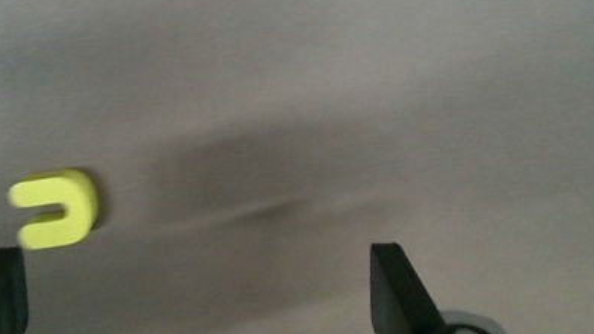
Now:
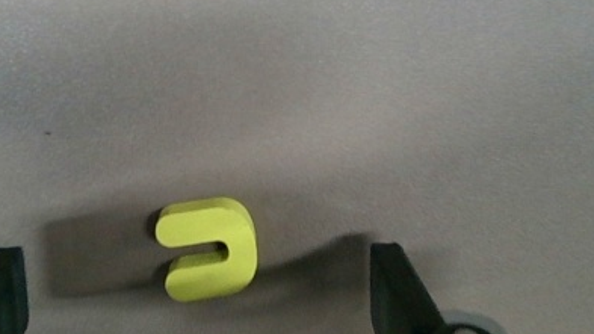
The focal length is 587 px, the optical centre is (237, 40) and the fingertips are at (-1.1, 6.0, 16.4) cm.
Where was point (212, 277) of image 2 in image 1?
[59, 230]
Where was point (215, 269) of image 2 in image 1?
[60, 224]
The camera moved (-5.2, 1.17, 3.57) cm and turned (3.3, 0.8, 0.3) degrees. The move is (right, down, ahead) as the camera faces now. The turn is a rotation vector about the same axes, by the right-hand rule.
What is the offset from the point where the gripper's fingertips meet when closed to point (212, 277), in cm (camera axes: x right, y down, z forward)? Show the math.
Same point in image 1: (59, 230)
Lens distortion: small
With the camera's turn undone = (59, 230) rotated by (-3.3, -0.8, -0.3) degrees = (47, 270)
Parallax in x = 47 - 212 = -165 px
Pixels from centre = 47 - 237 = -190 px
Depth = (focal length · move right - pixels from centre · move ahead) / parallax = (587 · (-5.2) - (-190) · 3.57) / (-165) = (-3052.4 - (-678.3)) / (-165) = -2374.1 / (-165) = 14.4 cm
Right of the camera = (x - centre x) · depth / focal length = (212 - 237) · 14.4 / 587 = -0.6 cm
Down from the camera = (y - centre y) · depth / focal length = (277 - 40) · 14.4 / 587 = 5.8 cm
From the fingertips = (right, down, depth) - fingertips = (-0.6, 5.8, 14.4) - (-1.1, 6.0, 16.4) = (0.5, -0.2, -2.0) cm
Between the fingers? yes
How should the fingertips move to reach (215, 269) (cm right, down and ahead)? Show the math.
Same point in image 1: (60, 224)
Lens distortion: small
With the camera's turn undone = (60, 224) rotated by (-3.3, -0.8, -0.3) degrees = (48, 264)
Parallax in x = 48 - 215 = -167 px
Pixels from centre = 48 - 237 = -189 px
Depth = (focal length · move right - pixels from centre · move ahead) / parallax = (587 · (-5.2) - (-189) · 3.57) / (-167) = (-3052.4 - (-674.73)) / (-167) = -2377.67 / (-167) = 14.2 cm
Right of the camera = (x - centre x) · depth / focal length = (215 - 237) · 14.2 / 587 = -0.5 cm
Down from the camera = (y - centre y) · depth / focal length = (269 - 40) · 14.2 / 587 = 5.5 cm
From the fingertips = (right, down, depth) - fingertips = (-0.5, 5.5, 14.2) - (-1.1, 6.0, 16.4) = (0.6, -0.5, -2.2) cm
Between the fingers? yes
